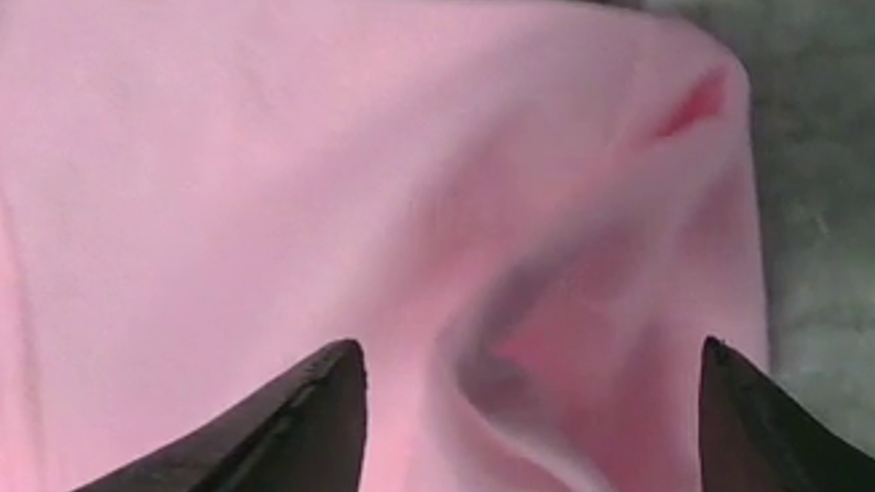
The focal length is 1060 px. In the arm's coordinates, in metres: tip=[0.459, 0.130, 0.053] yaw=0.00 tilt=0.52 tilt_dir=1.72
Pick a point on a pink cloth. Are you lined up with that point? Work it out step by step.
Pink cloth: pixel (177, 177)
Where the gripper would land: (544, 302)
Gap right in the image ≈ -0.065 m
Gap up in the image ≈ 0.015 m
Image right, in the arm's axes = (cos(yaw), sin(yaw)) = (cos(0.00), sin(0.00)) = (1.000, 0.000)
Image up, in the arm's axes = (-sin(yaw), cos(yaw)) = (0.000, 1.000)
Move = gap right × image right + gap up × image up = -0.065 × (1.000, 0.000) + 0.015 × (0.000, 1.000) = (-0.065, 0.015) m
Goal = tip + move = (0.459, 0.130) + (-0.065, 0.015) = (0.394, 0.145) m
Length of the move = √((-0.065)² + 0.015²) = 0.067 m
Lined up (within 0.02 m)? 0.067 ≥ 0.02, so no
